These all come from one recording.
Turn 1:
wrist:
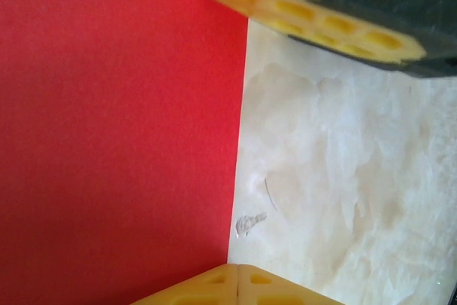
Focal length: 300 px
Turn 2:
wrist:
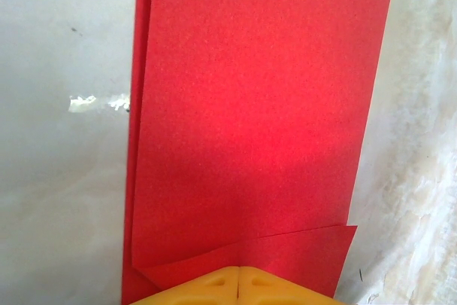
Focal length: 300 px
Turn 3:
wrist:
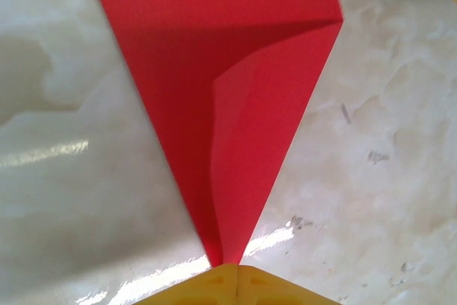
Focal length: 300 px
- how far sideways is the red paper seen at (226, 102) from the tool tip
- 0.2 inches left
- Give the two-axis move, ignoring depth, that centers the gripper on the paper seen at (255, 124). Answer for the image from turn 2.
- 0.2 inches right / 1.8 inches up
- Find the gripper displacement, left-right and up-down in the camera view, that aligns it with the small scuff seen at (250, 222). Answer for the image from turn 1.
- 0.2 inches right / 0.5 inches up
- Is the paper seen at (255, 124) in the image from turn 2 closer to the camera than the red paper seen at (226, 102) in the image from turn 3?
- Yes
